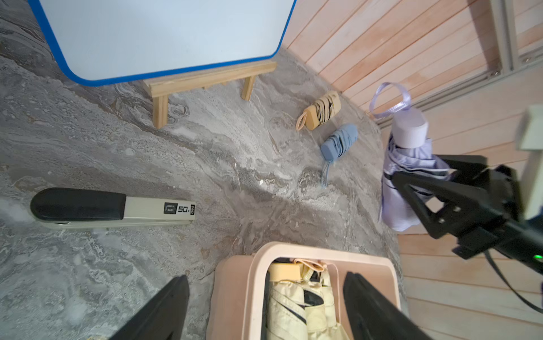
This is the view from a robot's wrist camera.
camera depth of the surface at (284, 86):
471mm.
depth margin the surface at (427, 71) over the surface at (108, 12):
457mm.
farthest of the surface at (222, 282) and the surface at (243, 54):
The surface at (243, 54).
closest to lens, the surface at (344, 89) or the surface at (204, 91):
The surface at (204, 91).
